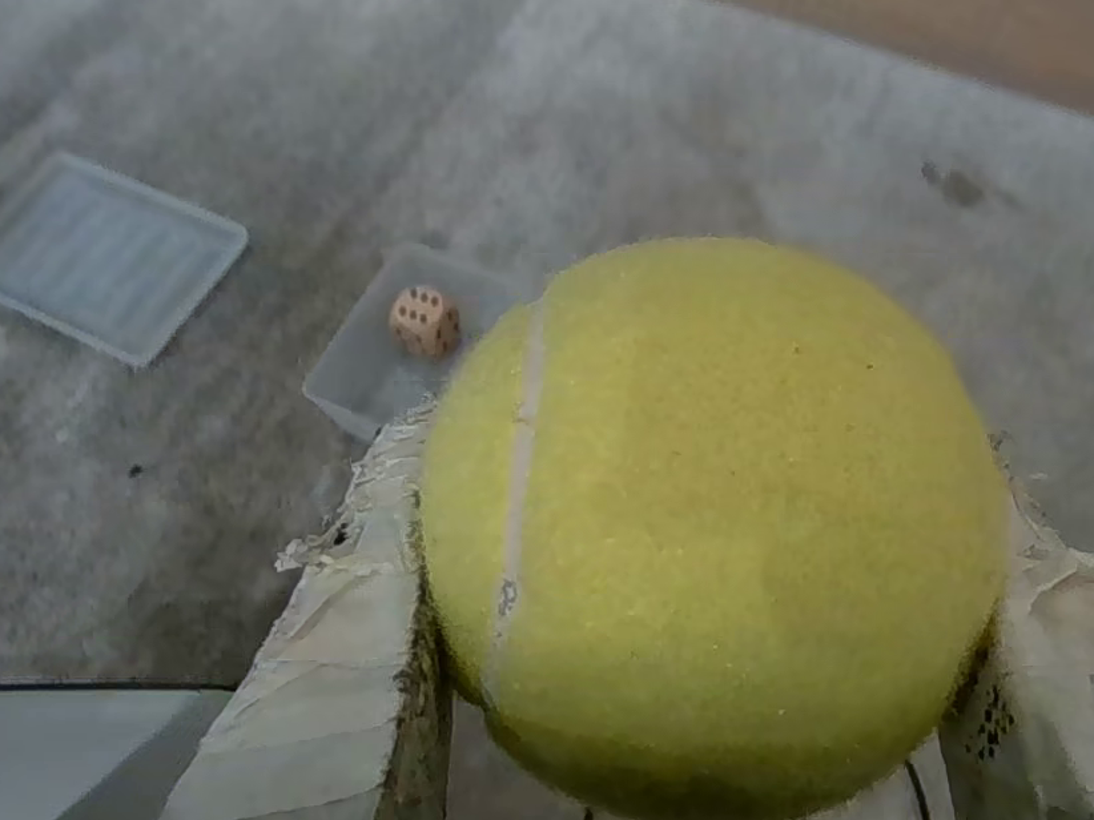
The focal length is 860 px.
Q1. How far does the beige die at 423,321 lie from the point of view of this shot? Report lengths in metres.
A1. The beige die at 423,321 sits about 0.780 metres away.

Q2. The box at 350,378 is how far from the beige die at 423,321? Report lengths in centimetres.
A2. Roughly 9.8 centimetres in a straight line.

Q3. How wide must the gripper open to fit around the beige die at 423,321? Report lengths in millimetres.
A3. About 63 millimetres.

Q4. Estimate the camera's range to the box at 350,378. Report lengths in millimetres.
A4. About 816 millimetres from the camera.

